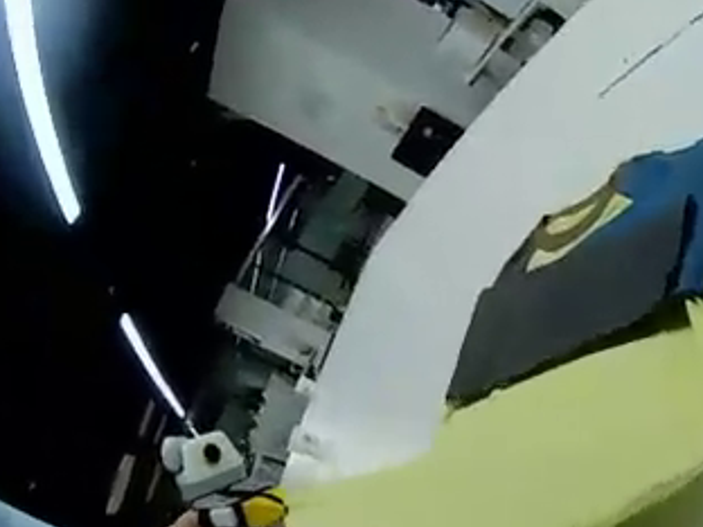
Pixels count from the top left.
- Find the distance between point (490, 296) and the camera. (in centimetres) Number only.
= 51.0
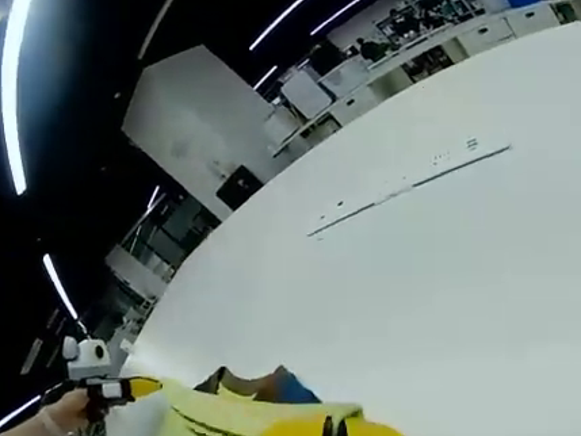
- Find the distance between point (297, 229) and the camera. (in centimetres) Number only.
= 47.4
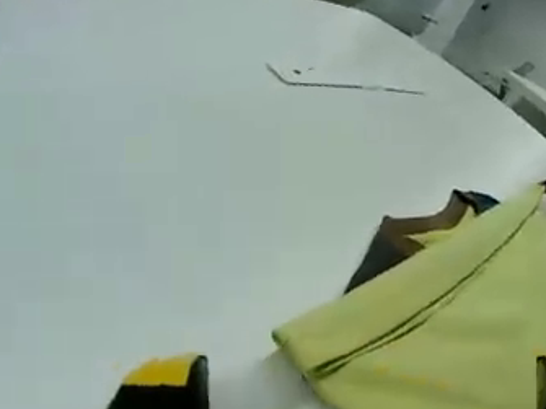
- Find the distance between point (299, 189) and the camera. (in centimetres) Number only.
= 25.1
